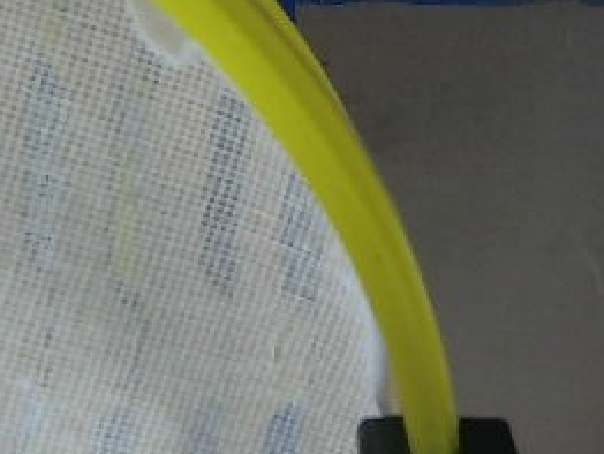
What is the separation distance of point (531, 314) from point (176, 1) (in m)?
0.305

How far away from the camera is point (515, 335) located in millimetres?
384

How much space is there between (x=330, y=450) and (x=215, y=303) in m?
0.028

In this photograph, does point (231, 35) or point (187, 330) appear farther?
point (187, 330)

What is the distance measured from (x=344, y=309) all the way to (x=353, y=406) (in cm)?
1.4

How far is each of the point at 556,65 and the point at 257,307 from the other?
8.44 inches

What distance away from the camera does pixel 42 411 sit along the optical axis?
18.2cm

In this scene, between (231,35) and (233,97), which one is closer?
(231,35)

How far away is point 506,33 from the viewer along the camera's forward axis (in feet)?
1.130

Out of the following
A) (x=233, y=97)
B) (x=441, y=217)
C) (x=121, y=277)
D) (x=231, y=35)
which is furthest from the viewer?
(x=441, y=217)

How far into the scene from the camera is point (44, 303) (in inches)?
6.93

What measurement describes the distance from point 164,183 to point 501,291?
9.30 inches

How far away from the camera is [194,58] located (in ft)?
0.497

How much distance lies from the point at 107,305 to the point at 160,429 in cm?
2.2

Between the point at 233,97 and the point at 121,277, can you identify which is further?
the point at 121,277

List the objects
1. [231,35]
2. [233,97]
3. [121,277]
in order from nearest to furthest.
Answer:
[231,35]
[233,97]
[121,277]

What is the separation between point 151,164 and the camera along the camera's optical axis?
161mm

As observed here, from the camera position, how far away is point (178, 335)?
0.172 m

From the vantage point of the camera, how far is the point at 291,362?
0.544ft

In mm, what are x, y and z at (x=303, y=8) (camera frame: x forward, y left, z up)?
(345, 0, 72)

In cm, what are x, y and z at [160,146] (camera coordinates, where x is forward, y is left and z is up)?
(15.9, 2.1, 1.2)

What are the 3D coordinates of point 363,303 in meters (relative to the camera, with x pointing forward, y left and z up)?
(0.155, -0.009, -0.011)

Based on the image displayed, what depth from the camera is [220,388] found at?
17.3 centimetres
